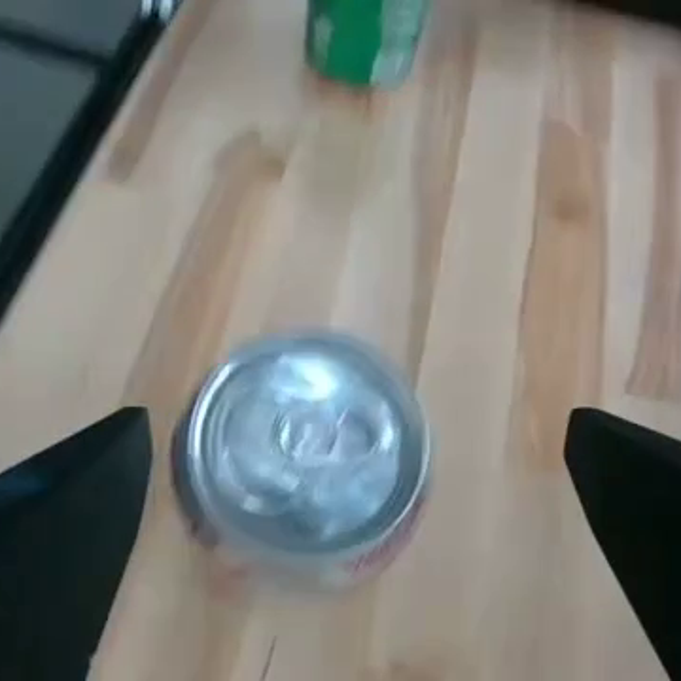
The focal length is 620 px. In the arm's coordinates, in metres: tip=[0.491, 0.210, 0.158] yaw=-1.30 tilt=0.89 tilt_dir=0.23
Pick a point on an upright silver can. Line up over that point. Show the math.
Upright silver can: at (305, 454)
Going straight down, the gripper lands at: (355, 493)
Error right in the image ≈ -0.011 m
Error up in the image ≈ 0.007 m
Image right, in the arm's axes = (cos(yaw), sin(yaw)) = (cos(-1.30), sin(-1.30)) = (0.267, -0.964)
Image up, in the arm's axes = (-sin(yaw), cos(yaw)) = (0.964, 0.267)
Move = error right × image right + error up × image up = -0.011 × (0.267, -0.964) + 0.007 × (0.964, 0.267) = (0.004, 0.012) m
New position = tip + move = (0.491, 0.210) + (0.004, 0.012) = (0.495, 0.222) m
Distance to move = √(0.004² + 0.012²) = 0.013 m
Lined up to begin with (within 0.02 m)? 0.013 < 0.02, so yes
